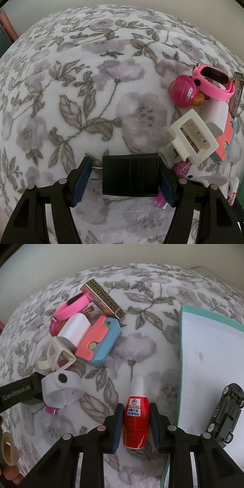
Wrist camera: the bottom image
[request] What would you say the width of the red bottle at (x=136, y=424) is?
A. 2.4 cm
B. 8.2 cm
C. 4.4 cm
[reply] A
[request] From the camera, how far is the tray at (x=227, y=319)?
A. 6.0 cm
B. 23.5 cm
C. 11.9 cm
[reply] C
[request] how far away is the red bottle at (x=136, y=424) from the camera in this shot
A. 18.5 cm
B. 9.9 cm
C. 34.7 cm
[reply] B
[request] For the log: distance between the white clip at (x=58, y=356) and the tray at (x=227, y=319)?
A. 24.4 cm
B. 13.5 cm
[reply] A
